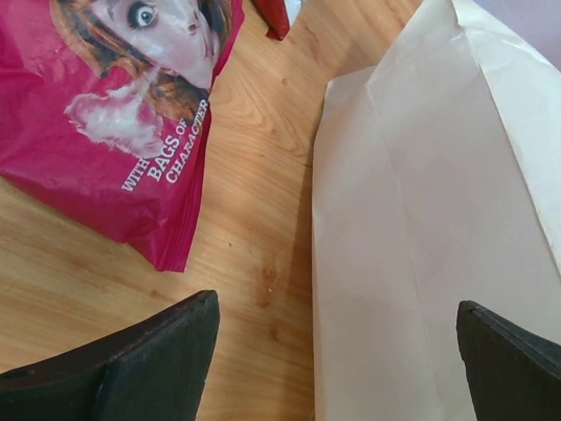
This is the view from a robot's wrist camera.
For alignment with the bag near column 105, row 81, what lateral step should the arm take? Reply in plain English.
Measured sideways from the fingers, the position of the bag near column 105, row 81 is 9.8 cm left.
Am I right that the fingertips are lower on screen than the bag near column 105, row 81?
Yes.
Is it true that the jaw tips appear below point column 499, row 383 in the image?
No.
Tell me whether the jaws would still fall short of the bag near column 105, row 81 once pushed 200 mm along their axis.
no
